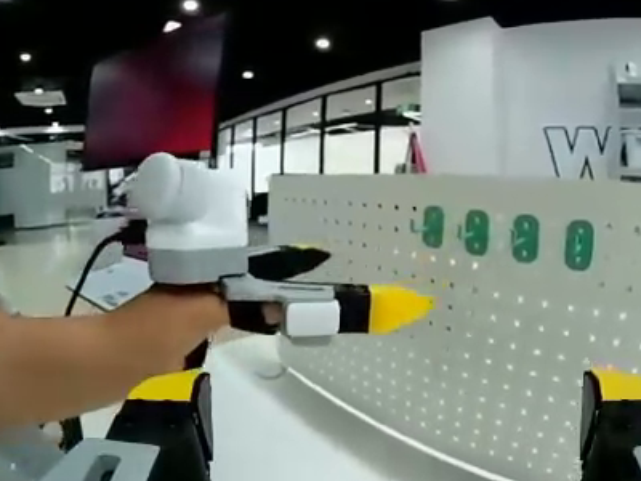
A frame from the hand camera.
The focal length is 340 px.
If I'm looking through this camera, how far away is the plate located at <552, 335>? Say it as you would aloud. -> Two hundred fifty-two millimetres.
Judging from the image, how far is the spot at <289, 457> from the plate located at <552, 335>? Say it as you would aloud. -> Three hundred sixty-nine millimetres.
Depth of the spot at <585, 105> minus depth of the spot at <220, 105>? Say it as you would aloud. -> One thousand one hundred nineteen millimetres.
